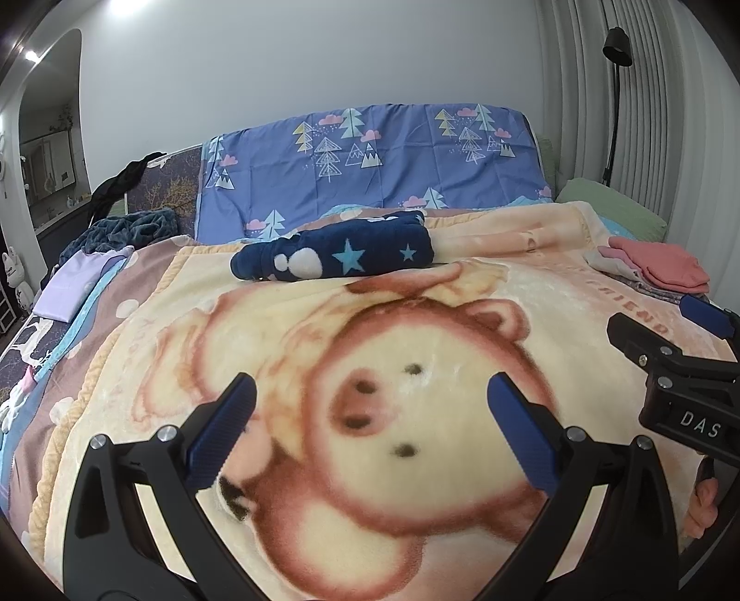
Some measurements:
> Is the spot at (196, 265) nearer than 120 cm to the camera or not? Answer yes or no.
yes
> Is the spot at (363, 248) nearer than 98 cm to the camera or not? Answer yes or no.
yes
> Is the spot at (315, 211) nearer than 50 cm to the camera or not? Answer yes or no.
no
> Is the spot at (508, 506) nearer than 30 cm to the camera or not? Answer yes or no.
yes
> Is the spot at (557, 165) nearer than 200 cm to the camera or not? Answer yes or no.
yes
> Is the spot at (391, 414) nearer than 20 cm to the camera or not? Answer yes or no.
no
